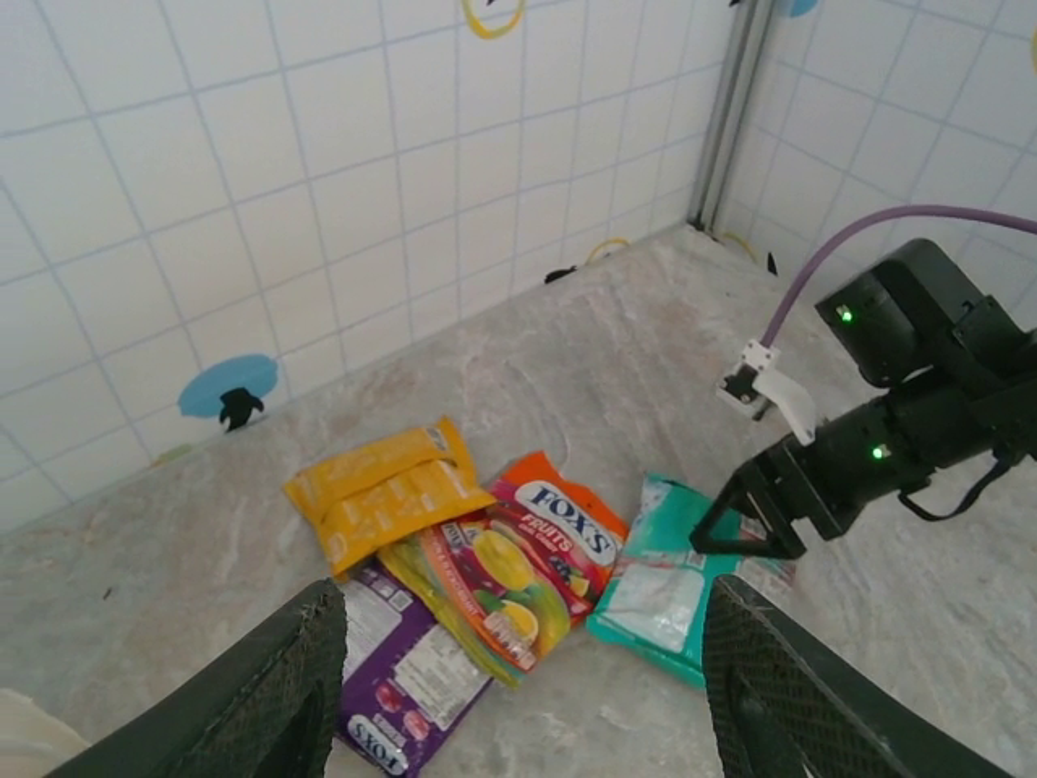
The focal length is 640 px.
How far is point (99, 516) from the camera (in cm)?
50.7
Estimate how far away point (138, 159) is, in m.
0.42
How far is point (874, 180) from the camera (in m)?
0.68
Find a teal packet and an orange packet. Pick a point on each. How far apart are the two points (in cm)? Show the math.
Teal packet: at (650, 611), depth ≈ 43.2 cm
Orange packet: at (405, 482), depth ≈ 48.1 cm
Difference across the image ≈ 19.3 cm
Depth difference = 48.1 - 43.2 = 4.9 cm
Straight-line distance = √(difference across the image² + depth difference²) = √(19.3² + 4.9²) = 19.9 cm
